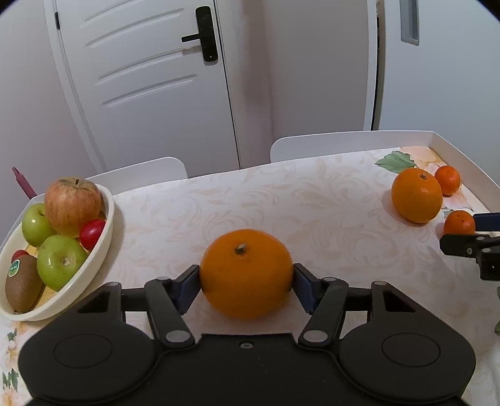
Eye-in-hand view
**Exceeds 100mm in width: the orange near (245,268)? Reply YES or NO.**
NO.

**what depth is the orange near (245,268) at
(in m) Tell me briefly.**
The camera is separated from the orange near (245,268) by 0.122m.

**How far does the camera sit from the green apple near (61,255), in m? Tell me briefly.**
The depth of the green apple near (61,255) is 0.146m.

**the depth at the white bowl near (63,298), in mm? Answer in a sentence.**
From where the picture was taken, the white bowl near (63,298) is about 135mm away.

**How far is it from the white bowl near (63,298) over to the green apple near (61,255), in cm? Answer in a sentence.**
In the real scene, the white bowl near (63,298) and the green apple near (61,255) are separated by 3.5cm, point to point.

